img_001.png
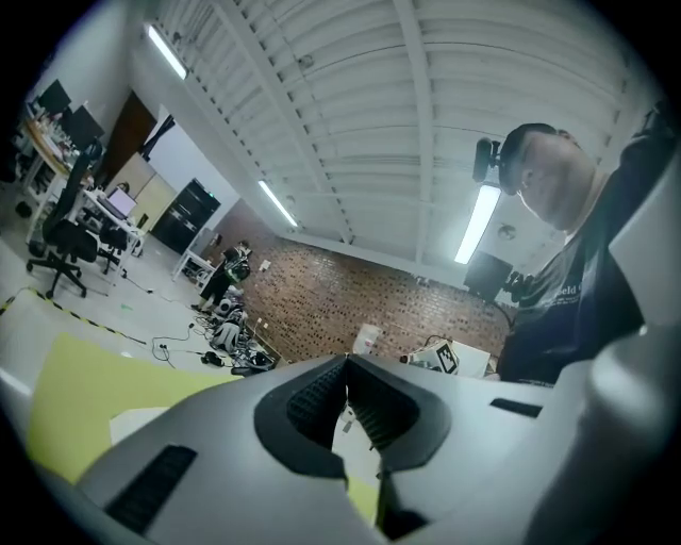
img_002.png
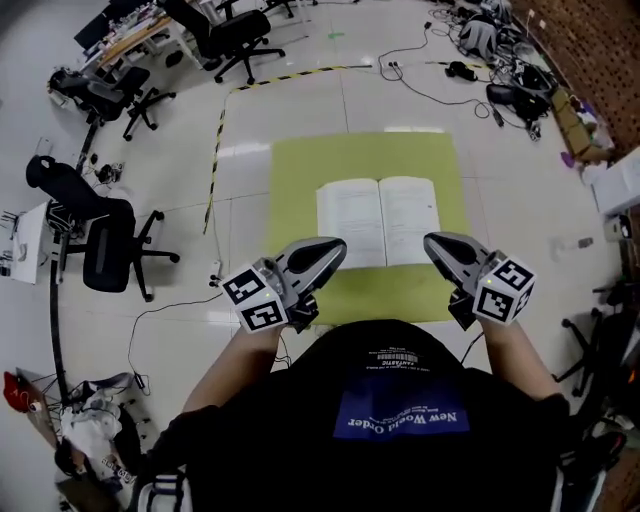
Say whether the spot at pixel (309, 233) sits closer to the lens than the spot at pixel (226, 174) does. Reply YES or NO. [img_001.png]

NO

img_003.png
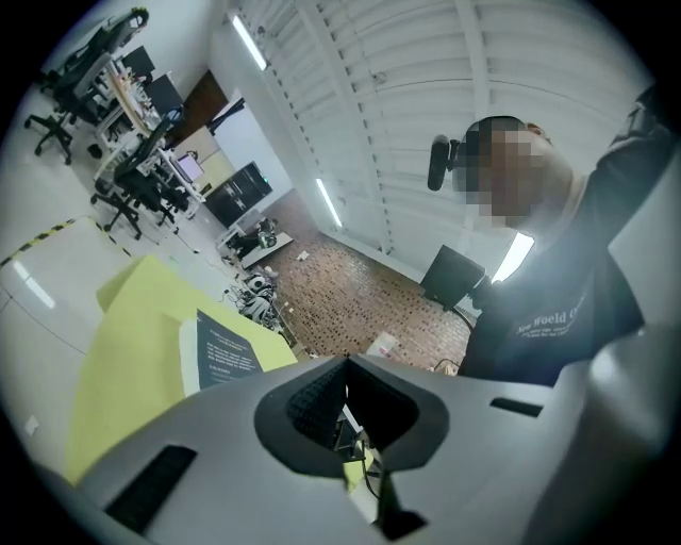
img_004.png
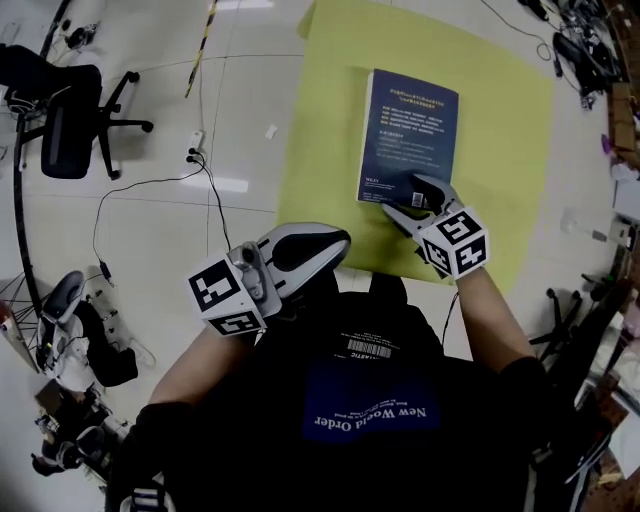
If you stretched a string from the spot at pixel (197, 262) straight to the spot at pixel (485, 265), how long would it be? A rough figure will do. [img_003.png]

Approximately 4.4 metres

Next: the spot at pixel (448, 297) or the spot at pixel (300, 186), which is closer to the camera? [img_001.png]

The spot at pixel (448, 297)

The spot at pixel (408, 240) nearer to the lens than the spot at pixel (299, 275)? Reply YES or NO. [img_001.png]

YES

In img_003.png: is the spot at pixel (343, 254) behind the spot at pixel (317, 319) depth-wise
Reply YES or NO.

YES

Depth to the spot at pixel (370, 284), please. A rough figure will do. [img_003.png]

Approximately 3.2 metres

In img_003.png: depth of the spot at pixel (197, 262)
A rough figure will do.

Approximately 2.0 metres

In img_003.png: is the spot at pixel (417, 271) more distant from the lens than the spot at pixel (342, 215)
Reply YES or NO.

NO

